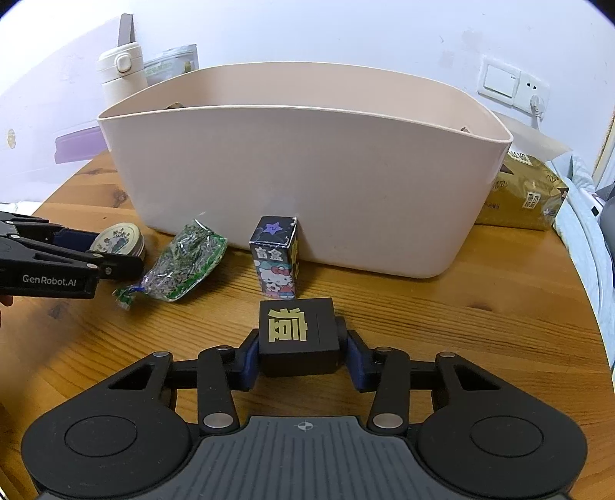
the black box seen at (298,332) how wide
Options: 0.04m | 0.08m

0.04m

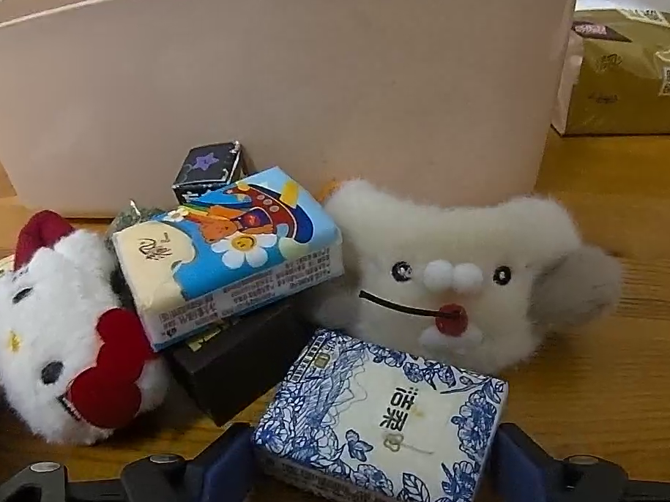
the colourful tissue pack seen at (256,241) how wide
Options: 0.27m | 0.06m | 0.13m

0.06m

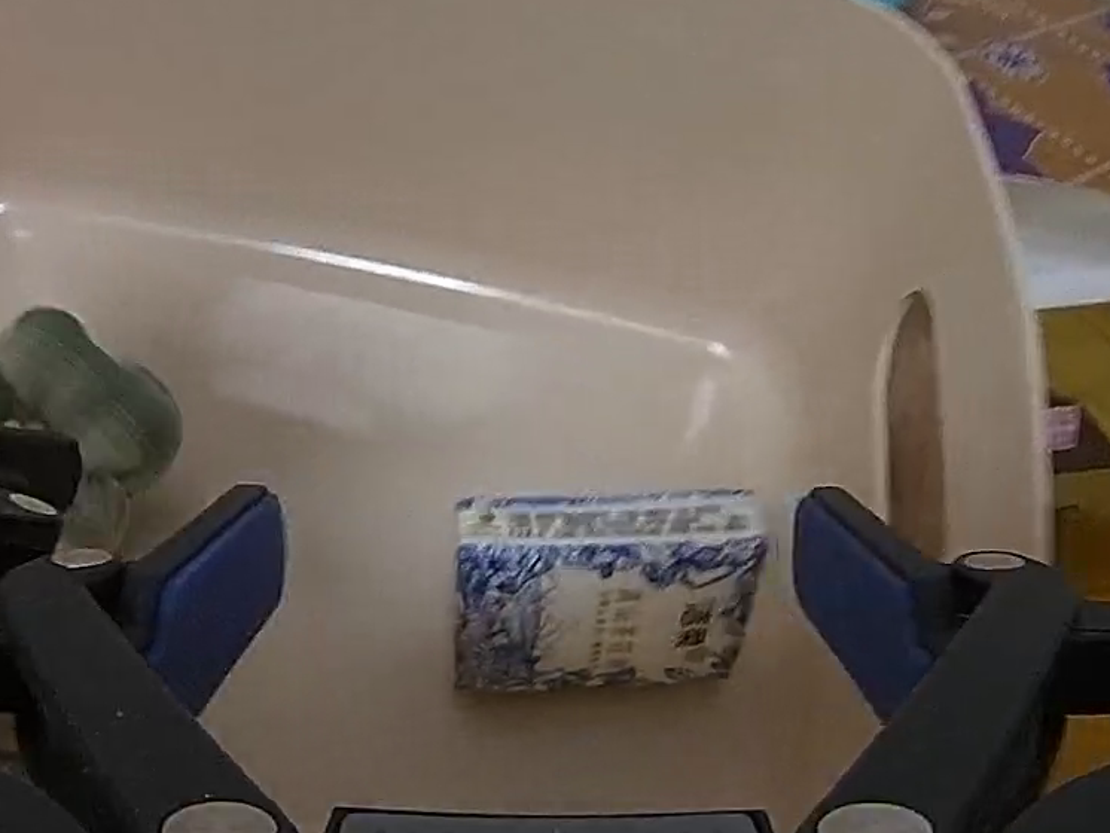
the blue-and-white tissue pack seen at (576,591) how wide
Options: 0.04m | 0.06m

0.06m

